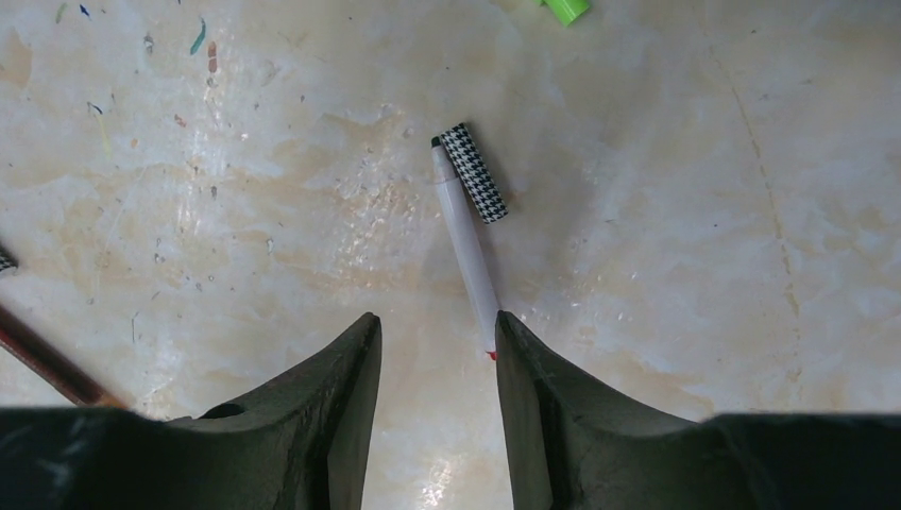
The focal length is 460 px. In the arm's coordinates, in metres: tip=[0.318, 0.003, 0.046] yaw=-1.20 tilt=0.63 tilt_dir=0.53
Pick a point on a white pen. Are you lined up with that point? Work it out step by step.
White pen: pixel (452, 196)
Spot straight below the gripper: (449, 290)
Error right in the image ≈ 0.001 m
Error up in the image ≈ 0.038 m
Image right, in the arm's axes = (cos(yaw), sin(yaw)) = (cos(-1.20), sin(-1.20)) = (0.362, -0.932)
Image up, in the arm's axes = (-sin(yaw), cos(yaw)) = (0.932, 0.362)
Move = error right * image right + error up * image up = 0.001 * (0.362, -0.932) + 0.038 * (0.932, 0.362) = (0.036, 0.013) m
New position = tip + move = (0.318, 0.003) + (0.036, 0.013) = (0.354, 0.016) m
Length of the move = sqrt(0.036^2 + 0.013^2) = 0.038 m
Lined up (within 0.02 m)? 0.038 >= 0.02, so no
